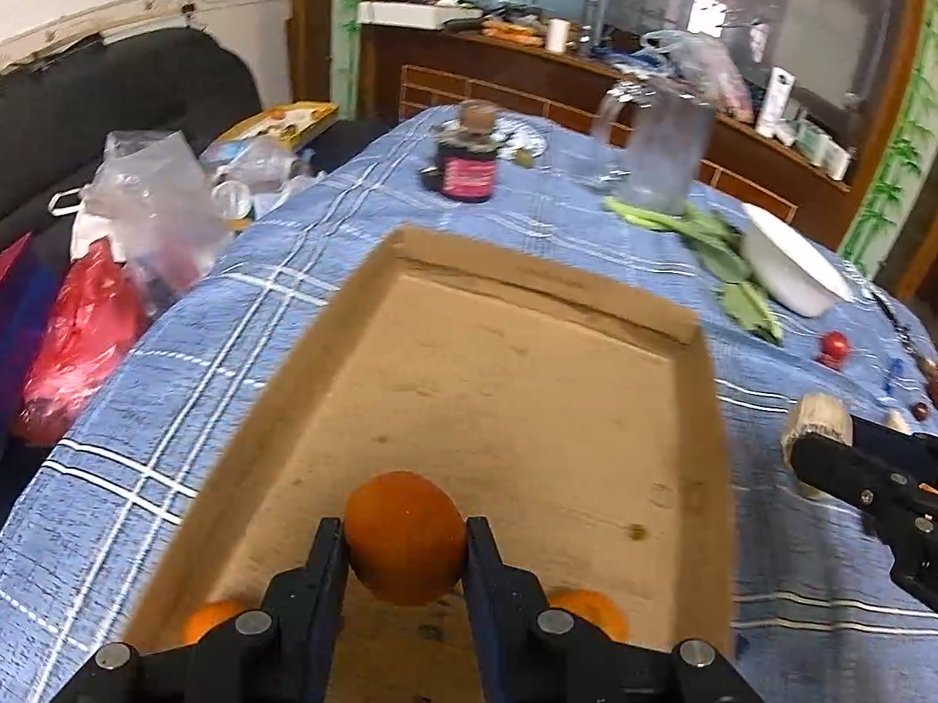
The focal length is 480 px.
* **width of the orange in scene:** 29 mm.
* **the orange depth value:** 104 mm.
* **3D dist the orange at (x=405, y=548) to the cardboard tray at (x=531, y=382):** 170 mm.
